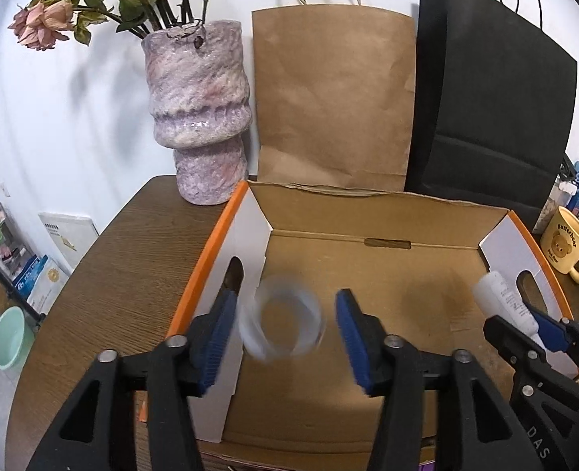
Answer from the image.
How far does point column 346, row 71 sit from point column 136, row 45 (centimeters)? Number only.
34.7

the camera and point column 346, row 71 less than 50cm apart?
Yes.

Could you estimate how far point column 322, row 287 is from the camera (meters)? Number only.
0.226

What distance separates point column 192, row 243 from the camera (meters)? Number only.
0.271

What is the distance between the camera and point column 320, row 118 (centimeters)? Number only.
27.1

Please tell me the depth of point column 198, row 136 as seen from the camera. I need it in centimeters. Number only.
24.2

